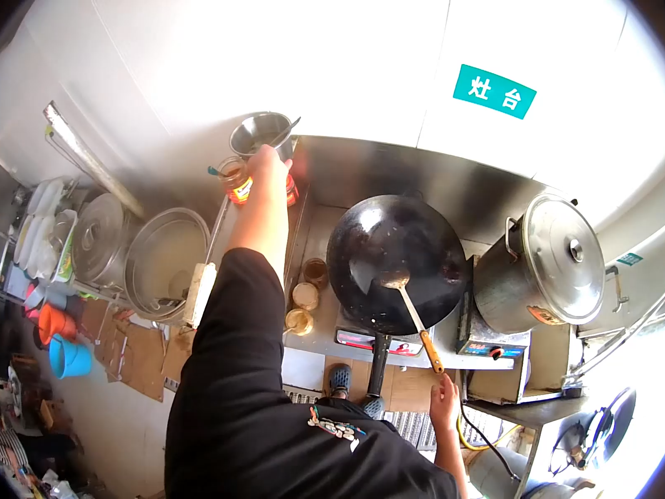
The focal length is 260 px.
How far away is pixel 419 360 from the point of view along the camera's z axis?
743 mm

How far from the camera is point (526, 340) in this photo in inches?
28.34

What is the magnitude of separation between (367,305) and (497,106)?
60.6 centimetres

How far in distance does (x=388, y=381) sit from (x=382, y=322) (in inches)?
31.02

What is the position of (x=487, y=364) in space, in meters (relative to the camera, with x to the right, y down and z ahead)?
(0.612, 0.442, 0.800)

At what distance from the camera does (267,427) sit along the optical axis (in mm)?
162

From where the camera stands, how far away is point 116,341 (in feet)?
4.387

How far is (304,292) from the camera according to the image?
80.0 centimetres

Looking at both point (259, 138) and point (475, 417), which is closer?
point (259, 138)

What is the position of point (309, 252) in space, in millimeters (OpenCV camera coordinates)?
(-86, 12, 947)

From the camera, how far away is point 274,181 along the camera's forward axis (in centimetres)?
42.4

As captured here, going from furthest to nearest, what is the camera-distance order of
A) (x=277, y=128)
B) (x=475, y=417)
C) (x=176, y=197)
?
1. (x=475, y=417)
2. (x=176, y=197)
3. (x=277, y=128)

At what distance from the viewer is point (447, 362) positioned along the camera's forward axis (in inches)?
31.84

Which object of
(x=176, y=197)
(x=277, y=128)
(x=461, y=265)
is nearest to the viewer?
(x=277, y=128)

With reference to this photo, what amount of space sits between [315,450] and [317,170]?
97.0cm

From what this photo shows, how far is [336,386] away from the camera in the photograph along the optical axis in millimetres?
1159

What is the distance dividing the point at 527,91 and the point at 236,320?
69.4 centimetres

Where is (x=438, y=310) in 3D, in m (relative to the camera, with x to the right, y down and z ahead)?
(0.276, 0.156, 0.612)

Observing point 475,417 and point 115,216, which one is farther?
point 475,417

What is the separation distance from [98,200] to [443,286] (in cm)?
142.7

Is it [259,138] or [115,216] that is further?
[115,216]

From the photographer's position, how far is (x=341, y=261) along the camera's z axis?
2.304 ft

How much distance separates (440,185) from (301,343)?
30.50 inches
